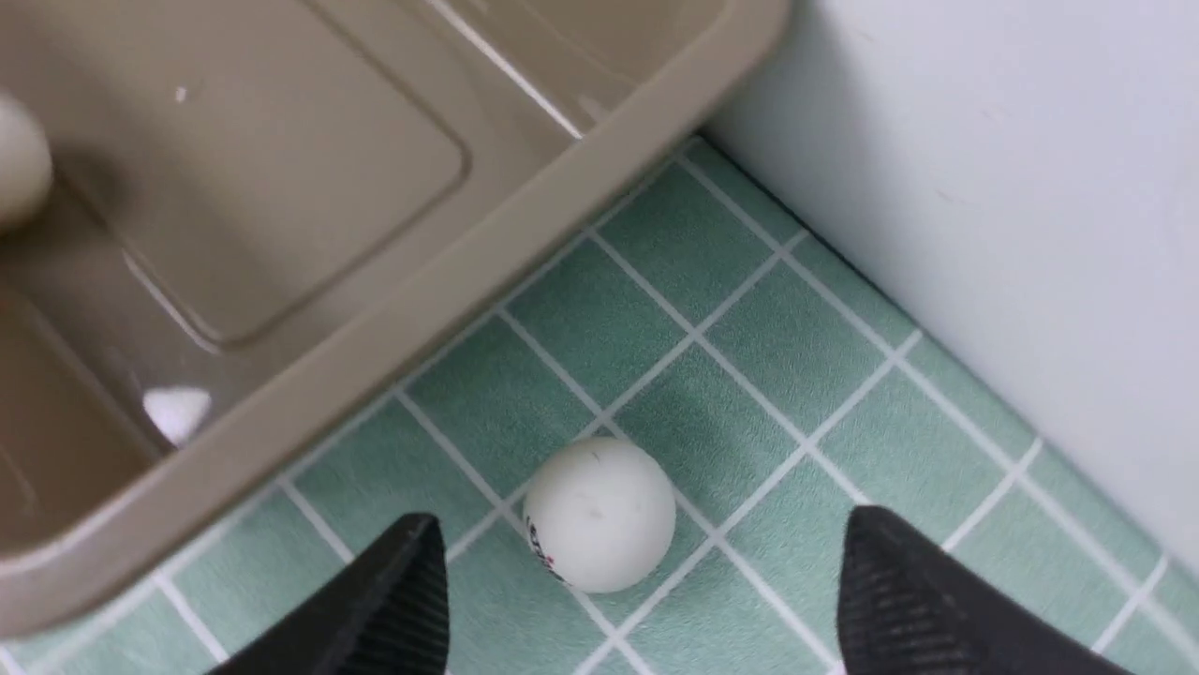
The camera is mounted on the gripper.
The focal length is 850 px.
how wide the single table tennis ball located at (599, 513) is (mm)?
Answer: 37 millimetres
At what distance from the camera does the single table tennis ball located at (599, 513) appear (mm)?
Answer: 207 millimetres
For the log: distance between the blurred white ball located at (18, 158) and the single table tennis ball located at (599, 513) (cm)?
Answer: 19.6 centimetres
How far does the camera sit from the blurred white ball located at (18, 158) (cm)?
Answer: 24.4 centimetres
